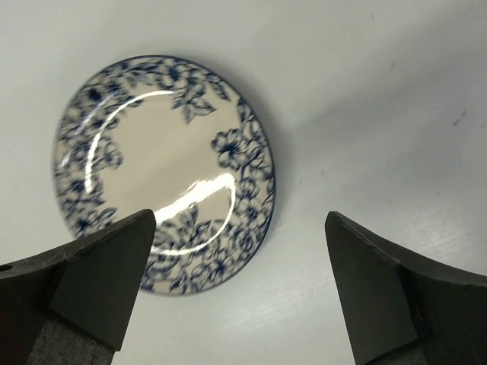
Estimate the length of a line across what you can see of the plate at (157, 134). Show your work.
Physical size ≈ 21.7 cm
Edge pixels: (72, 98), (260, 243)
Size in pixels = √((260 − 72)² + (243 − 98)²) = 237 px
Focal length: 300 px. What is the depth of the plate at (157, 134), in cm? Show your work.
Depth = focal length × physical size / size in pixels = 300 × 21.7 / 237 = 27.5 cm
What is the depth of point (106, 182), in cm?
29.5
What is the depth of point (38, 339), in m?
0.071
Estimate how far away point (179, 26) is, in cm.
26.2
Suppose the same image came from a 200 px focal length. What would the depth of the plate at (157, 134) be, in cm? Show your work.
Depth = focal length × physical size / size in pixels = 200 × 21.7 / 237 = 18.3 cm
